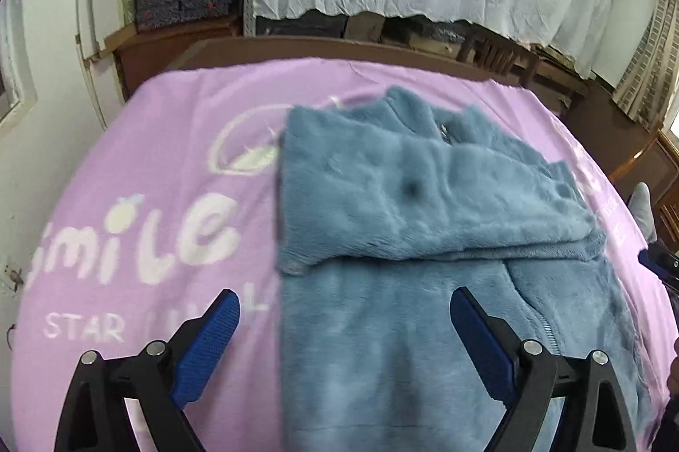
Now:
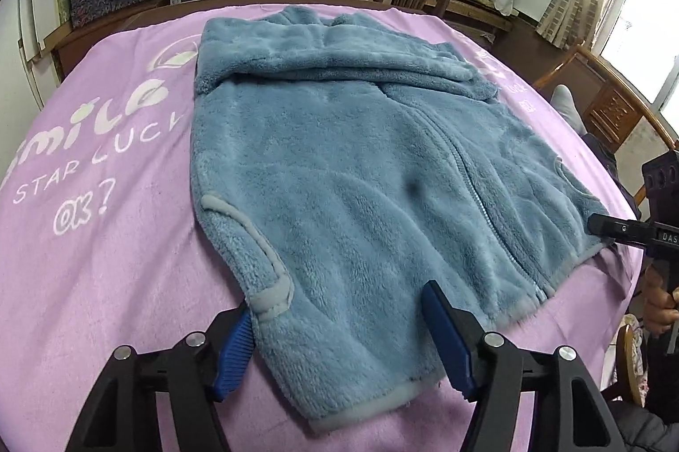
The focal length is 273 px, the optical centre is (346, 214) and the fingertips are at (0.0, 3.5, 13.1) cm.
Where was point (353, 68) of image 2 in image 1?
[487, 249]
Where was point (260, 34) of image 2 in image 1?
[367, 157]
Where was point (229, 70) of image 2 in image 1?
[336, 255]
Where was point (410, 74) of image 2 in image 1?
[540, 248]
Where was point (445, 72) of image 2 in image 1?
[572, 236]
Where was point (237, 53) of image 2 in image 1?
[347, 226]
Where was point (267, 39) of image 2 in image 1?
[378, 171]
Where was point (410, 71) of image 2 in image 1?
[541, 244]
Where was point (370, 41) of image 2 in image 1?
[500, 183]
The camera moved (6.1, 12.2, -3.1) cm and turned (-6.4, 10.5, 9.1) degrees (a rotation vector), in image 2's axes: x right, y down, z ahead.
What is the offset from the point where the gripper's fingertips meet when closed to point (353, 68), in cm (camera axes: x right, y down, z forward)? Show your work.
In image 1: (487, 249)
Lens distortion: too large to triangulate
Estimated depth: about 21.9 cm
Right of the camera: about 0.6 cm
Down from the camera: about -13.0 cm
From the fingertips = (right, down, depth) - fingertips = (0.6, -13.0, 21.9) - (0.0, 3.5, 13.1) = (0.6, -16.5, 8.8) cm
Between the fingers? no
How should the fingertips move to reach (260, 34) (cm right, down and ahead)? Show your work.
In image 1: (367, 157)
Lens distortion: too large to triangulate
Estimated depth: about 23.3 cm
Right of the camera: about -9.2 cm
Down from the camera: about -19.1 cm
From the fingertips = (right, down, depth) - fingertips = (-9.2, -19.1, 23.3) - (0.0, 3.5, 13.1) = (-9.2, -22.6, 10.2) cm
Between the fingers? no
